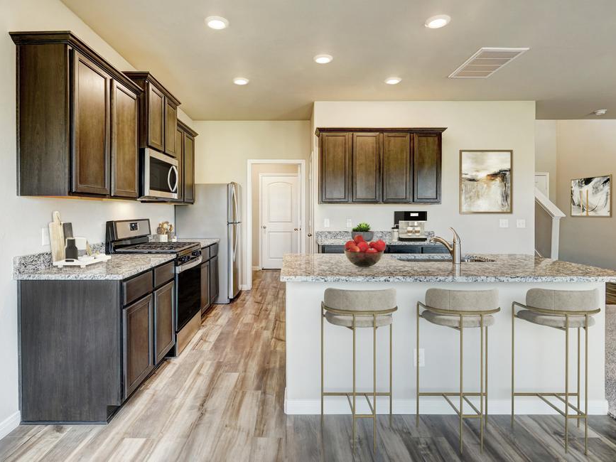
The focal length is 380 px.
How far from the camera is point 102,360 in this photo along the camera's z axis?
7.22 ft

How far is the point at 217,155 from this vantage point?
5.84 meters

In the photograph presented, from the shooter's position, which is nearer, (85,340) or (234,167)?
(85,340)

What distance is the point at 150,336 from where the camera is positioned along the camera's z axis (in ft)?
8.82

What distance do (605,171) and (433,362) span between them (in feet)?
22.2

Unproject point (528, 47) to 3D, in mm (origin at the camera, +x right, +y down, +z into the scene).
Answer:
(1904, -1576, 3291)

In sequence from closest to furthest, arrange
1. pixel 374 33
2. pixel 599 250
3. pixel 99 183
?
pixel 99 183 < pixel 374 33 < pixel 599 250

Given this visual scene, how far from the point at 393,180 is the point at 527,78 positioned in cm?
173

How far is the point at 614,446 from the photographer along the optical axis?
2027 millimetres

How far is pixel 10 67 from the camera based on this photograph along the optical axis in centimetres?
214

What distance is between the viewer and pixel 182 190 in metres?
4.55

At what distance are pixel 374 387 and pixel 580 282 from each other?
1484 millimetres

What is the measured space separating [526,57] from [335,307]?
10.1ft

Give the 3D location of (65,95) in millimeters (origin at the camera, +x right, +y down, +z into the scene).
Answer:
(-1410, -786, 2180)

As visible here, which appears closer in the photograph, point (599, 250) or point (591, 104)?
point (591, 104)

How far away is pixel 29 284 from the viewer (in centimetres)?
216

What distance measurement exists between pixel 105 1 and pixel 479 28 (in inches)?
108

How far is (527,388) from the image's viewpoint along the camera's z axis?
239 cm

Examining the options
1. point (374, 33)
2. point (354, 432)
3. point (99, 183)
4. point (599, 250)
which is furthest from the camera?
point (599, 250)

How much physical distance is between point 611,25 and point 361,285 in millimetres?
2807

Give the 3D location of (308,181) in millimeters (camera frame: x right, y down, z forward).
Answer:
(0, -771, 5919)

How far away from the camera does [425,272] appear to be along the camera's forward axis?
226 cm
